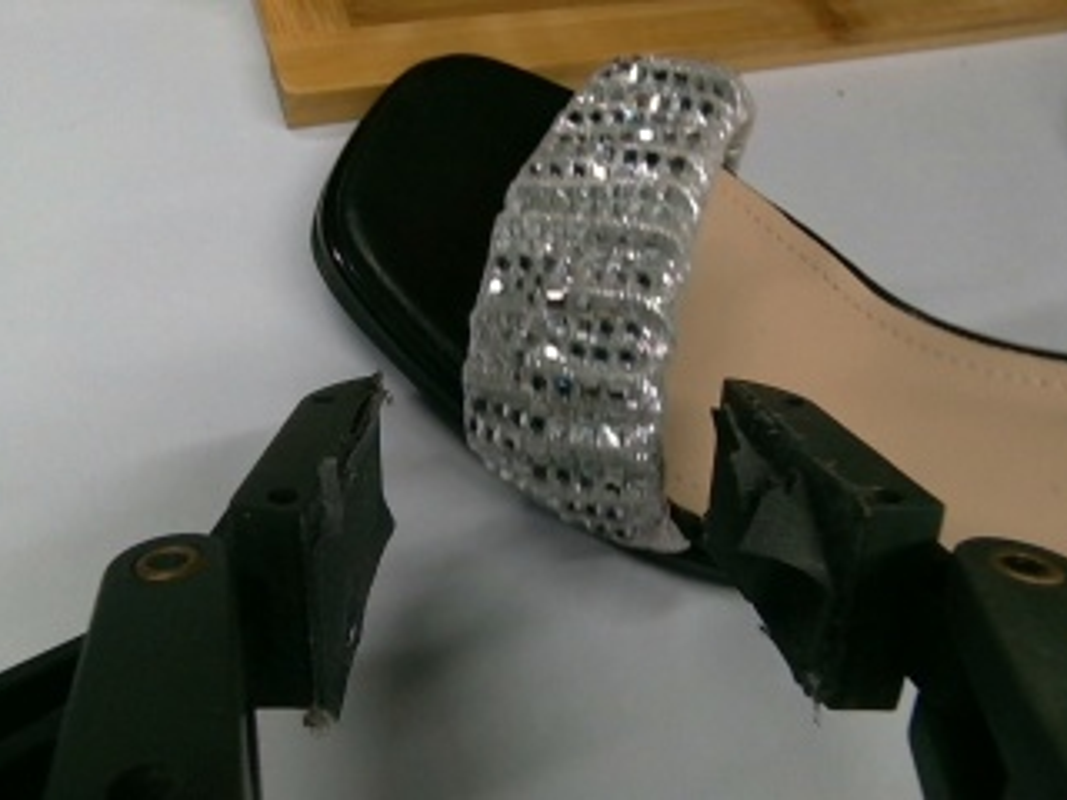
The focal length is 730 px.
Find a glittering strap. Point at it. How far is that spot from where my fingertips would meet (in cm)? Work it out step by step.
Where the fingertips would meet: at (552, 448), depth ≈ 11.4 cm
Glittering strap: at (595, 225), depth ≈ 11.4 cm
Ahead = object depth − fingertip depth = 11.4 − 11.4 = 0.0 cm
Right of the fingertips ≈ 0.7 cm
Down from the fingertips ≈ -3.5 cm
Distance = √(ahead² + right² + down²) = √(0.0² + 0.7² + (-3.5)²) = 3.6 cm
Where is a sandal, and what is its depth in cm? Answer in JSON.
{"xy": [511, 295], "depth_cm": 11.5}
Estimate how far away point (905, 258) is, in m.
0.179
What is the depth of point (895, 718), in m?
0.126
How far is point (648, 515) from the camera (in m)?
0.098
